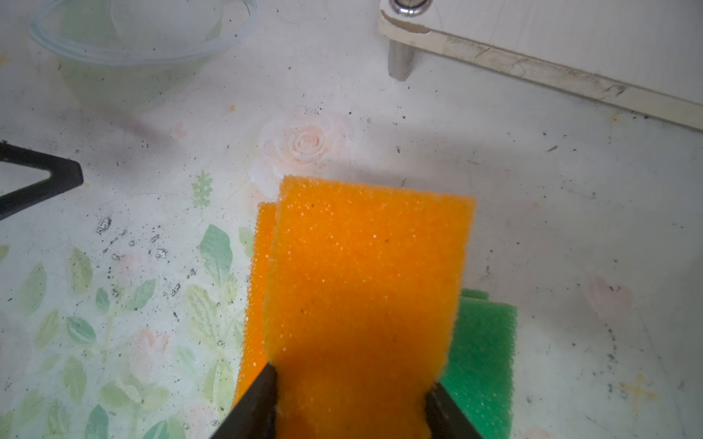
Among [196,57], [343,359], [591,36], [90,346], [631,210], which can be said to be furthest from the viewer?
[196,57]

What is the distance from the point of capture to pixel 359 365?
0.08 metres

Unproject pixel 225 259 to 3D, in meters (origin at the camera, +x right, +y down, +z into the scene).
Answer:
(-0.111, 0.026, 0.229)

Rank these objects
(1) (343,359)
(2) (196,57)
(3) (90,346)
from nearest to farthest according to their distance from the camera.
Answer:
(1) (343,359) → (3) (90,346) → (2) (196,57)

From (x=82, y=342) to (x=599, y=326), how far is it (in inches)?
17.84

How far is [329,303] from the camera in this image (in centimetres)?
8.3

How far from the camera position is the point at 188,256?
0.763 ft

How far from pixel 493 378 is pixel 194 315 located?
23.8 centimetres

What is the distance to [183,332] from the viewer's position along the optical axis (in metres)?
0.22

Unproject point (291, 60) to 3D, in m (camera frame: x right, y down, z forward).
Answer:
(-0.055, -0.161, 0.252)

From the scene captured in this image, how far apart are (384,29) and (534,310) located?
240 millimetres

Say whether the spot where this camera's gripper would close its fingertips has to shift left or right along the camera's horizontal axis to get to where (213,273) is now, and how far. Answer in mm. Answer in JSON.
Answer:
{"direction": "left", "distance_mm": 123}

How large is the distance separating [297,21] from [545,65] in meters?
0.23

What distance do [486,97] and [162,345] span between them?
36.7cm

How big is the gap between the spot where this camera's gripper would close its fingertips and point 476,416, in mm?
98

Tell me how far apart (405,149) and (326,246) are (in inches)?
6.86

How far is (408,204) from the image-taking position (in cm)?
8.4

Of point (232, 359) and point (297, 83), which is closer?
point (232, 359)

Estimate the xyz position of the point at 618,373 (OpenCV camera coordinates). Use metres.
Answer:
(0.214, 0.105, 0.193)

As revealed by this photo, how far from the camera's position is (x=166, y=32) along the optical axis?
0.27 metres

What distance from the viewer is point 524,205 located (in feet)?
0.70

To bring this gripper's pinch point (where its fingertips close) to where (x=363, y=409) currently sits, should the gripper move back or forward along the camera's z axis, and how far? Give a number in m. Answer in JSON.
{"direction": "back", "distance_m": 0.019}

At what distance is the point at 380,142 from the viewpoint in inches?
9.15

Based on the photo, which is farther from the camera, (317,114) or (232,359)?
(317,114)

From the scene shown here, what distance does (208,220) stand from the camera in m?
0.24

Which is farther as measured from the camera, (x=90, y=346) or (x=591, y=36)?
(x=90, y=346)

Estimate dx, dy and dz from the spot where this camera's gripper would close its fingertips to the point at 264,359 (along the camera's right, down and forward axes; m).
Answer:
(-0.034, 0.000, 0.008)
